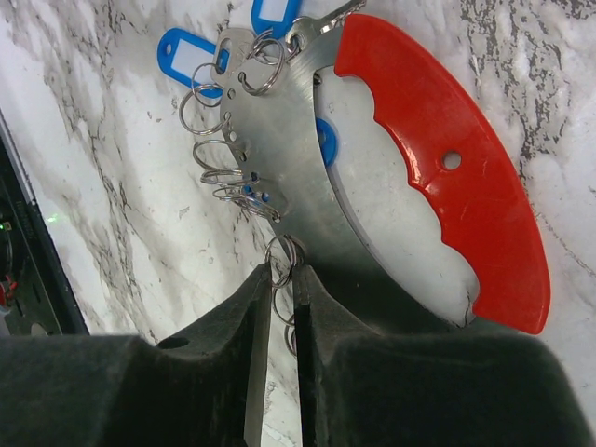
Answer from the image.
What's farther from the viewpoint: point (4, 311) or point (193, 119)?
point (4, 311)
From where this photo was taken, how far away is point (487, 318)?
12.0 cm
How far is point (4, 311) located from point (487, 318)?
39.1 cm
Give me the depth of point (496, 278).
11.5 cm
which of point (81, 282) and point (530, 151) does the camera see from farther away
point (81, 282)
